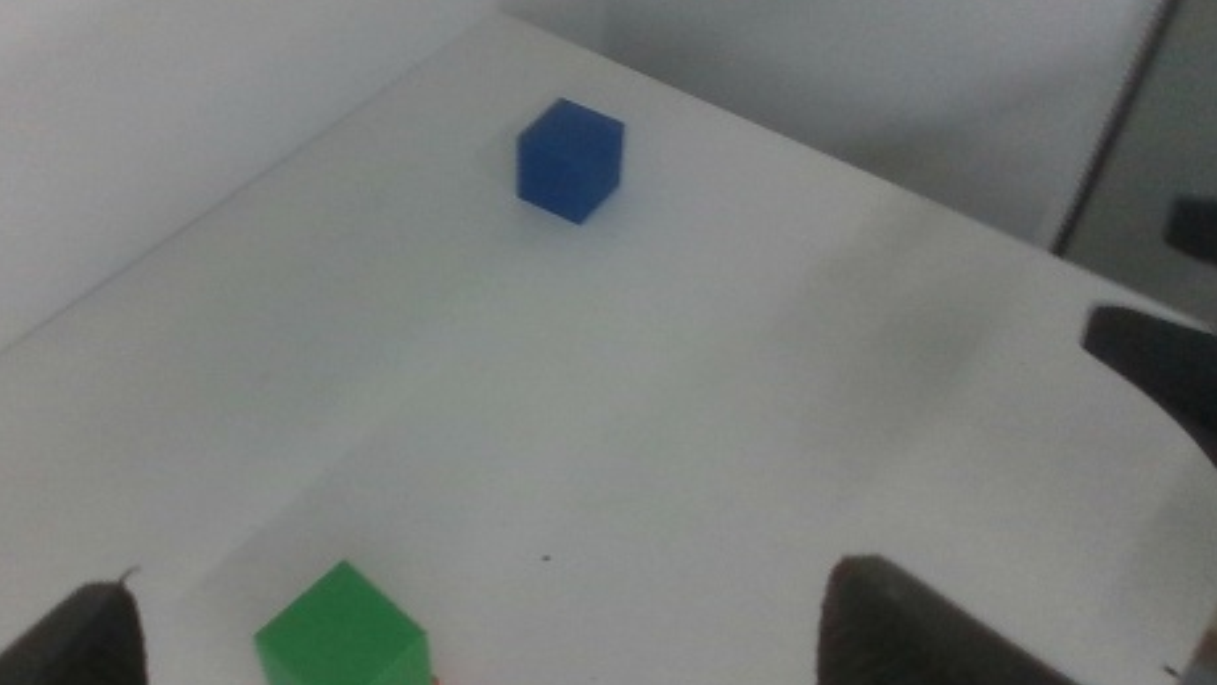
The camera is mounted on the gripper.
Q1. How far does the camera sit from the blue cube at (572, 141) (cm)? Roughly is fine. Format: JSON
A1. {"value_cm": 76}

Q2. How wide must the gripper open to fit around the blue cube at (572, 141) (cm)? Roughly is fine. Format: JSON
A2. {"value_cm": 7}

